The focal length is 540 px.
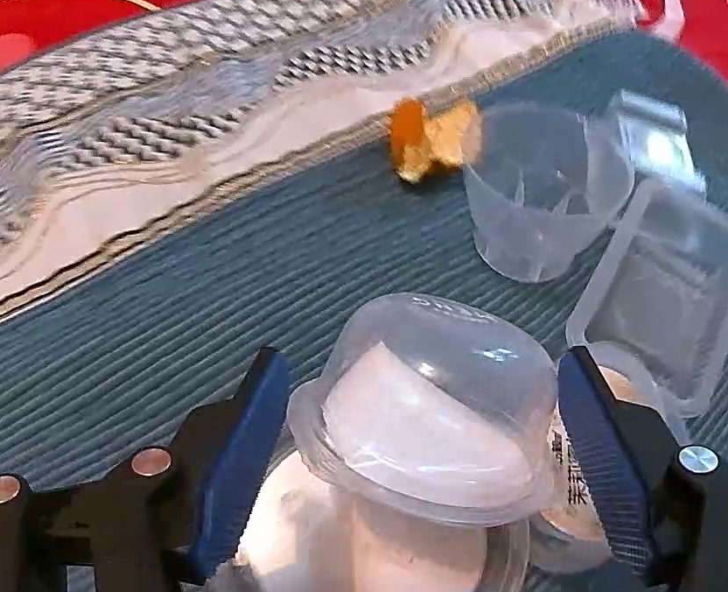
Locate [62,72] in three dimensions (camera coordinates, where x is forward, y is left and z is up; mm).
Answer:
(260, 180, 122)

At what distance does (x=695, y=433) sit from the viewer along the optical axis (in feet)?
0.562

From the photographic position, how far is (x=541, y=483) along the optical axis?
0.124 metres

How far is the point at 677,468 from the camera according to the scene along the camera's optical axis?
70mm

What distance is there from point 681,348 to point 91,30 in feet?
1.205

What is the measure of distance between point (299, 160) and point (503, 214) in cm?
10.4

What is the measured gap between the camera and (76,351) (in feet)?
0.600

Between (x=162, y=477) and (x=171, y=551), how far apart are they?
0.014 meters

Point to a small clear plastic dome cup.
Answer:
(422,413)

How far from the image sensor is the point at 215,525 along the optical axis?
0.075 metres

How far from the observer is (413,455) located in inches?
5.04

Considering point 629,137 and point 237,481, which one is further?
point 629,137

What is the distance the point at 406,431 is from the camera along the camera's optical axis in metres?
0.131

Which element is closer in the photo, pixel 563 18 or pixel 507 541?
pixel 507 541

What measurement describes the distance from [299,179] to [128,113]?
0.105 meters

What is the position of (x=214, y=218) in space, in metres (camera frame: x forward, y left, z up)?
(0.219, 0.063, 0.031)

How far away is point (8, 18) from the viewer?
295 mm
